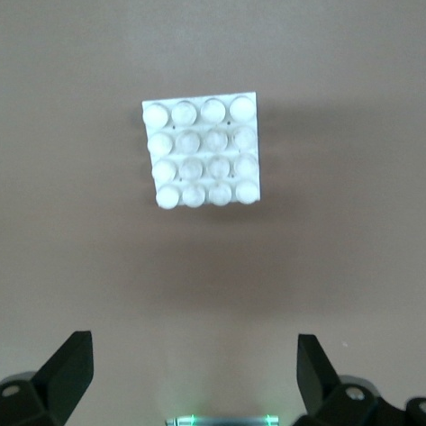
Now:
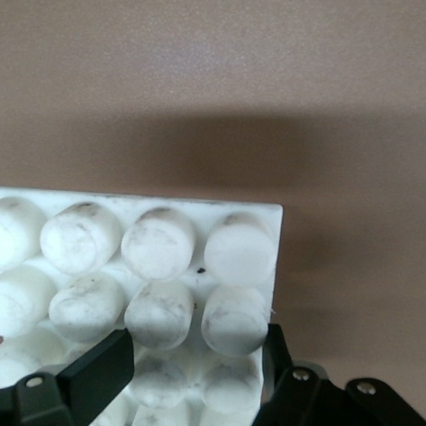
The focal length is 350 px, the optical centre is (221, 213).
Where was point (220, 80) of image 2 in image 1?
[245, 50]
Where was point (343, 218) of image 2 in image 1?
[293, 101]
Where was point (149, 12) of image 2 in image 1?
[220, 26]
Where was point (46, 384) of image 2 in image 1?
on the gripper
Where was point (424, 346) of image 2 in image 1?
[329, 155]
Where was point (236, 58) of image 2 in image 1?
[251, 41]
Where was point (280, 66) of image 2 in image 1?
[267, 43]
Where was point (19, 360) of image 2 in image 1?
[170, 166]
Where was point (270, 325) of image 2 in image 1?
on the gripper
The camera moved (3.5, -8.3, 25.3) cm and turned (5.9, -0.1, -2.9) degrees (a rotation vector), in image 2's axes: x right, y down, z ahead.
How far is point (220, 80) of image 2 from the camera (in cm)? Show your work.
Match in image 1: (245, 50)
Lens distortion: small
Without the rotation = (245, 50) rotated by (-5.9, 0.1, 2.9) degrees = (252, 93)
Parallax in x = 252 - 220 = 32 px
Pixels from centre = 252 - 221 = 31 px
Depth = (focal length * move right - pixels from centre * move ahead) / parallax = (350 * 3.5 - 31 * 25.3) / 32 = (1225 - 784.3) / 32 = 440.7 / 32 = 13.8 cm
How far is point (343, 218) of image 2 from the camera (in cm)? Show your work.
Match in image 1: (293, 101)
Lens distortion: small
Without the rotation = (293, 101) rotated by (-5.9, 0.1, 2.9) degrees = (296, 143)
Parallax in y = 143 - 218 = -75 px
Pixels from centre = 143 - 213 = -70 px
Depth = (focal length * move down - pixels from centre * move ahead) / parallax = (350 * (-8.3) - (-70) * 25.3) / (-75) = (-2905 - (-1771)) / (-75) = -1134 / (-75) = 15.1 cm
